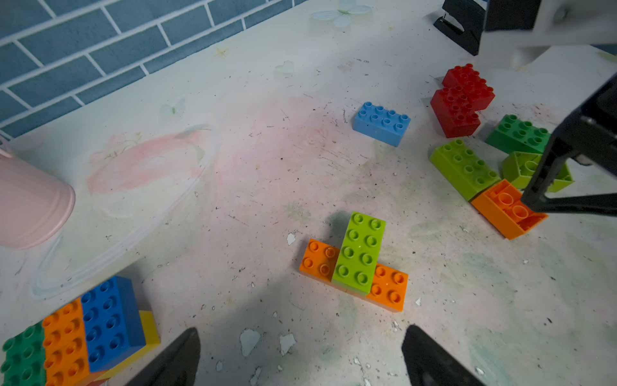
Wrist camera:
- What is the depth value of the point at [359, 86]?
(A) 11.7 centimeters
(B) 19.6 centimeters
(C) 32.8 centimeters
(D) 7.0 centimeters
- (C) 32.8 centimeters
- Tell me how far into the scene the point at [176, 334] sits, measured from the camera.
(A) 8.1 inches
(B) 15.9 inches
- (A) 8.1 inches
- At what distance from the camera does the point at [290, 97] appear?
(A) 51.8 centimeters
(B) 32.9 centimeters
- (B) 32.9 centimeters
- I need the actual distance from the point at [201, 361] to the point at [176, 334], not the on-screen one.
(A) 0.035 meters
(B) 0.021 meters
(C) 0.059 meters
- (A) 0.035 meters
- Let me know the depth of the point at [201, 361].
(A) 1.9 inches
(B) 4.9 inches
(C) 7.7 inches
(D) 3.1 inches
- (C) 7.7 inches
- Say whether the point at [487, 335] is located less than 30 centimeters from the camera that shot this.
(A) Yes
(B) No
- (A) Yes
